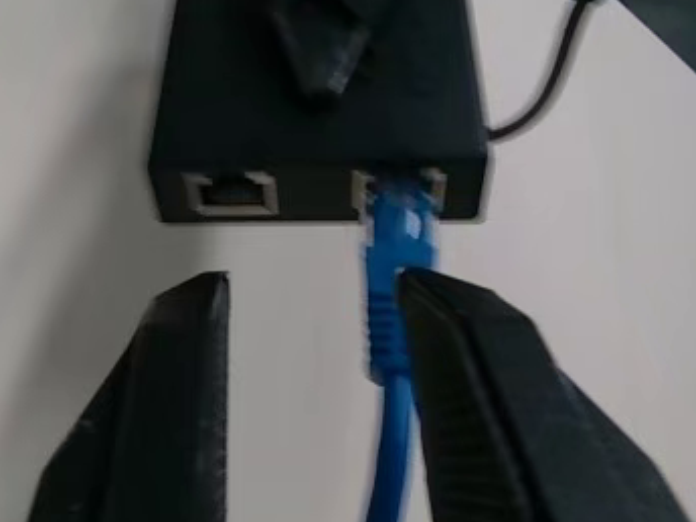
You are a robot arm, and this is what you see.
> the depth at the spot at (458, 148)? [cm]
around 12.9 centimeters
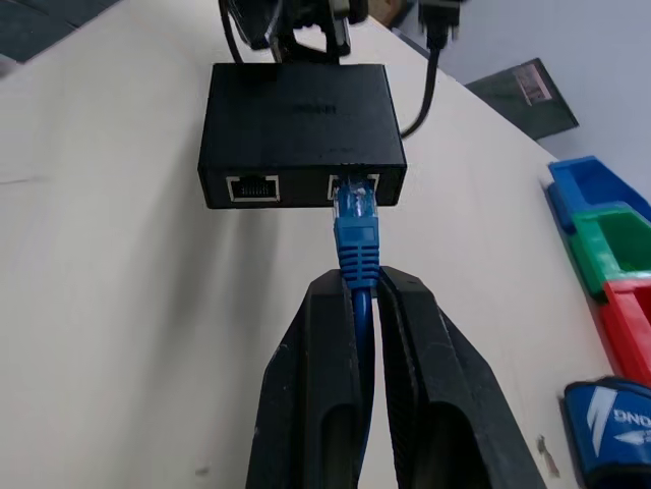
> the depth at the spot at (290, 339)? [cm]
around 7.6 centimeters
